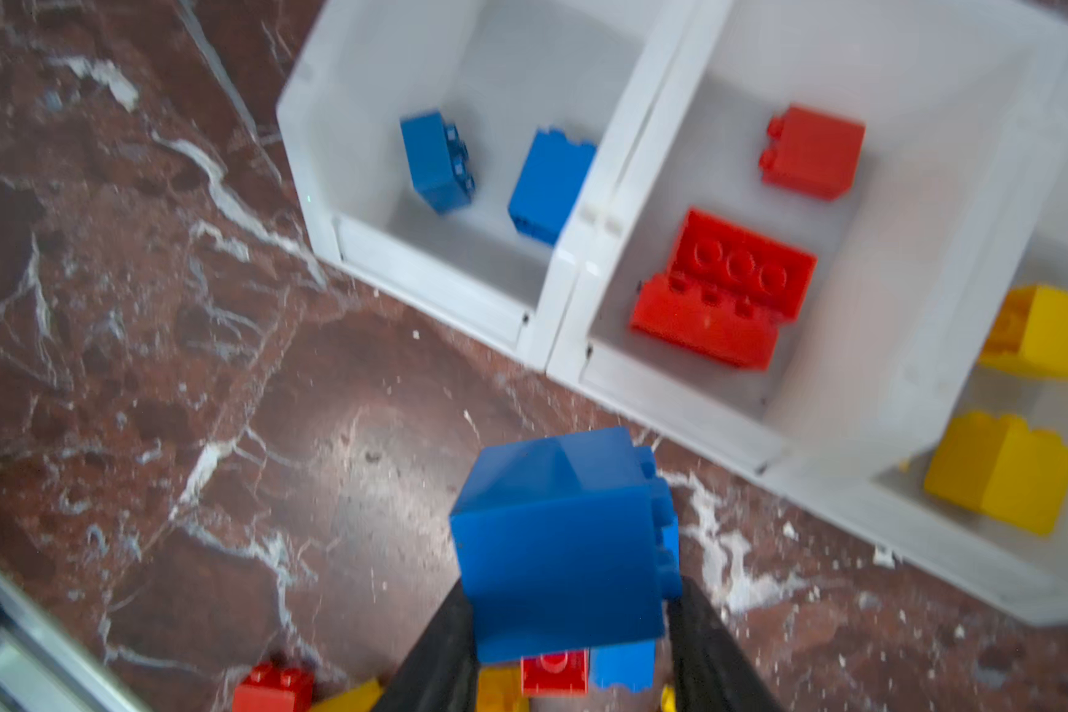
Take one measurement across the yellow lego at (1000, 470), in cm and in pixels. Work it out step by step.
True span ≈ 4.3 cm
Edge pixels: (985, 514), (1020, 417)
Span in the image = √((1020 − 985)² + (514 − 417)²) = 103 px
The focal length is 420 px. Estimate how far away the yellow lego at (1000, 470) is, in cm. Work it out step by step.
Depth = focal length × true span / span in the image = 420 × 4.3 / 103 = 17.5 cm
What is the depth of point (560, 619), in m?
0.08
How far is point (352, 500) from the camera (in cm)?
22.4
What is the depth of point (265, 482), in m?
0.23
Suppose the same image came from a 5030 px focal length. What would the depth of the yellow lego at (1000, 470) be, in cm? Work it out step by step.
Depth = focal length × true span / span in the image = 5030 × 4.3 / 103 = 210.0 cm
